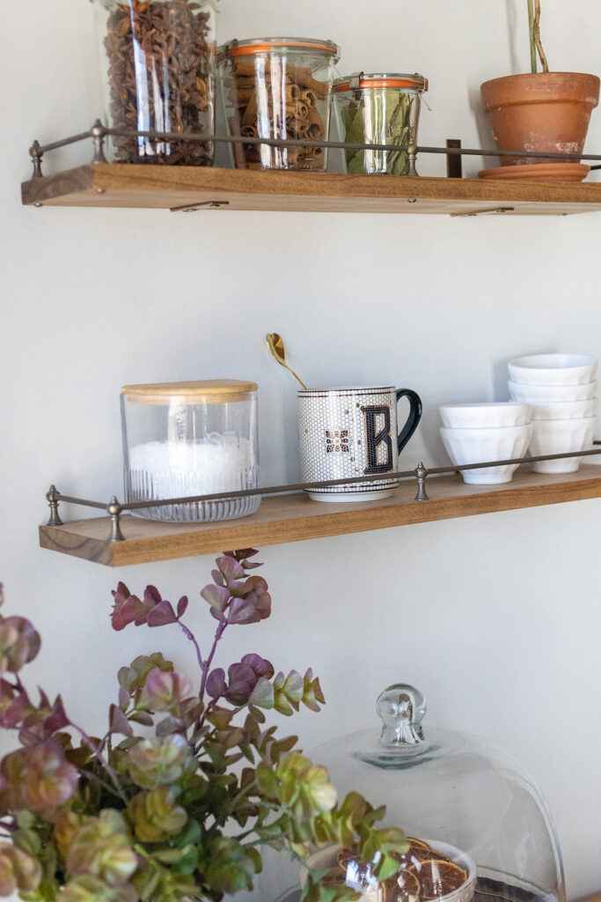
### I'm curious how long the glass clamp lid at (x=280, y=46) is. Give it in meters. Return JSON.
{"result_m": 0.10}

### Let me know the length of the wooden canister lid at (x=191, y=391). Give it in meters. Return JSON.
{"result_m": 0.11}

### Quick check: width of the glass canister at (x=191, y=447) in meters? Return JSON.
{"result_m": 0.13}

